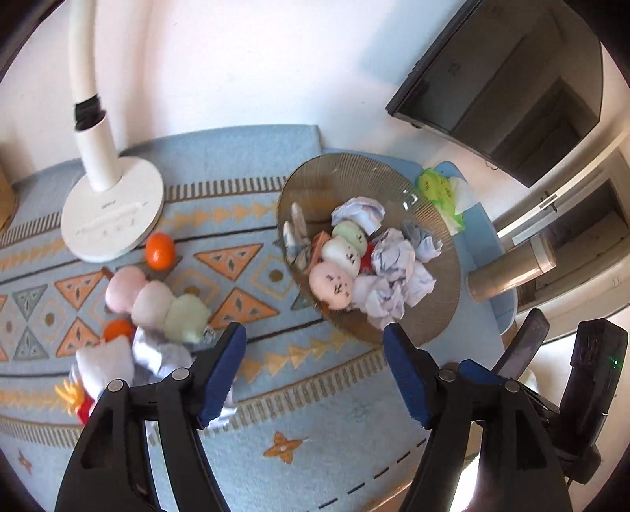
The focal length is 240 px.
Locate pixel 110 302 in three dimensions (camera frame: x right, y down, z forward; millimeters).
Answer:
(-198, 39, 173)

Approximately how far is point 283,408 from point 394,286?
180 millimetres

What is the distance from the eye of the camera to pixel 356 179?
34.7 centimetres

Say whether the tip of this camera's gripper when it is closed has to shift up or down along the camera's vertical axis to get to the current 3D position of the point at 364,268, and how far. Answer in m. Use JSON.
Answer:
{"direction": "up", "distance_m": 0.027}

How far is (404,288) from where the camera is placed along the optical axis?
287 millimetres

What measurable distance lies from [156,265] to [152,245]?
0.02 m

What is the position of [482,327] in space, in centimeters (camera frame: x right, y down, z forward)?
(35.4, 13.5, 40.2)

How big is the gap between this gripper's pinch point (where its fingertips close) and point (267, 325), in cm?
14.0

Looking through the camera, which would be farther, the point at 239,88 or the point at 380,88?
the point at 380,88

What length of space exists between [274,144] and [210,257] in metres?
0.21

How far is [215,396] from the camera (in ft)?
0.24

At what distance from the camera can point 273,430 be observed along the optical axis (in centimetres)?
20.9

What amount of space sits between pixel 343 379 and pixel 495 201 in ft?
4.59

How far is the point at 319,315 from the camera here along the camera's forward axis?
0.934ft

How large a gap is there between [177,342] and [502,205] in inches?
70.10

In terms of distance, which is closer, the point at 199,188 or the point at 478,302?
the point at 199,188

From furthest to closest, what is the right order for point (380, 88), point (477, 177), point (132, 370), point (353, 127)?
1. point (477, 177)
2. point (353, 127)
3. point (380, 88)
4. point (132, 370)

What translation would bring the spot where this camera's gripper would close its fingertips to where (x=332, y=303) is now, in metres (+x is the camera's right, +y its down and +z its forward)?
(0.019, 0.005, 0.105)

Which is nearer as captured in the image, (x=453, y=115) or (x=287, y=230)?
(x=287, y=230)

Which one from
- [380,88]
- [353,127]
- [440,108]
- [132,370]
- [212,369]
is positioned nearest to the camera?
[212,369]

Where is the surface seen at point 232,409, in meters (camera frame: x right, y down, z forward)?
(-0.068, 0.124, 0.170)

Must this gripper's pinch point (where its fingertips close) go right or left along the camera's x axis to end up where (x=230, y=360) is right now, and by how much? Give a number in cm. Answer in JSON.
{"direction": "left", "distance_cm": 3.4}

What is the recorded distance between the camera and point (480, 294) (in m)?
0.40

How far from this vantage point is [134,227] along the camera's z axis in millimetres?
221

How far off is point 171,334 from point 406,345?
0.647 feet

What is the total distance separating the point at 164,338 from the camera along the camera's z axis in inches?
7.38

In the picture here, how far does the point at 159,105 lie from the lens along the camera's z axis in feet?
0.73
